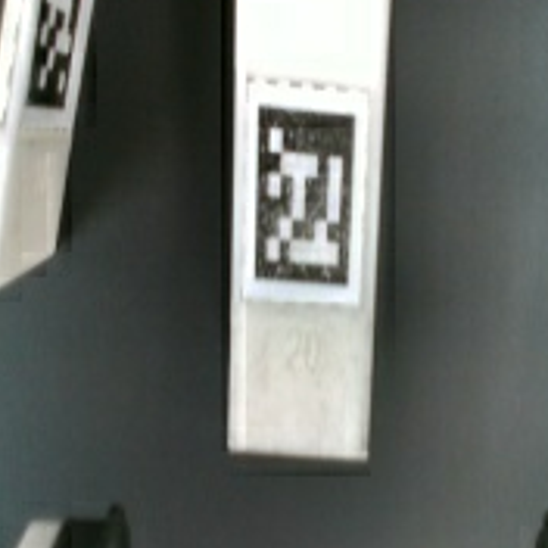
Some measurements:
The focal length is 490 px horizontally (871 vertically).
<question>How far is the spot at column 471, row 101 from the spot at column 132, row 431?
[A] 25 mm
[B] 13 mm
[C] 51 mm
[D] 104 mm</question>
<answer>D</answer>
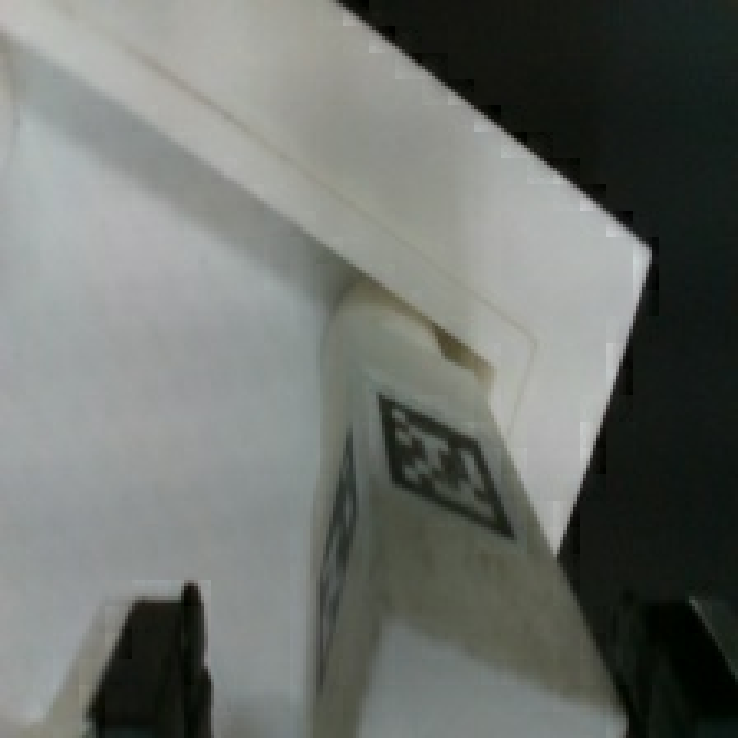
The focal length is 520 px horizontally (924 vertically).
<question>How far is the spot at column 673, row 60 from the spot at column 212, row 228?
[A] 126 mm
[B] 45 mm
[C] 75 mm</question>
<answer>A</answer>
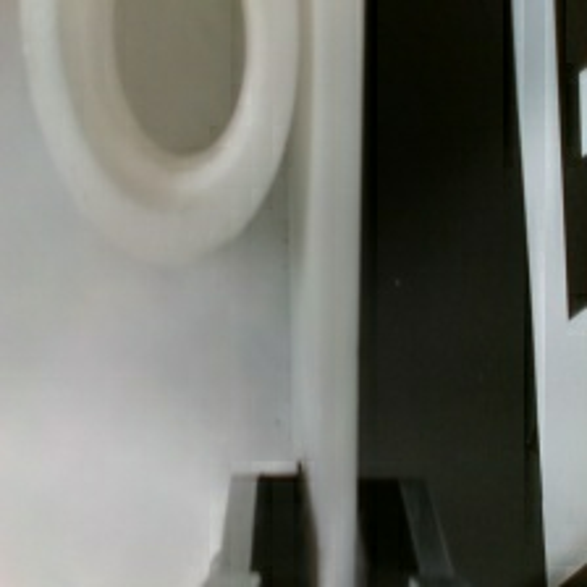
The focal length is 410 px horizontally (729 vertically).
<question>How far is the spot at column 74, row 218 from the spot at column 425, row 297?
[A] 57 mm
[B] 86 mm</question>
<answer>B</answer>
